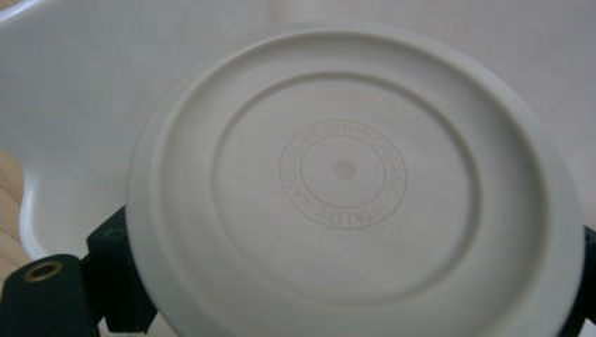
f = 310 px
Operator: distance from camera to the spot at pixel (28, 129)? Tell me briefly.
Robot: 3.4 inches from the camera.
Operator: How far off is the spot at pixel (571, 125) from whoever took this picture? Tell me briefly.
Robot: It's roughly 4.4 inches from the lens.
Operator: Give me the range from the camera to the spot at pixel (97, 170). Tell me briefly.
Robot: 4.4 inches from the camera.
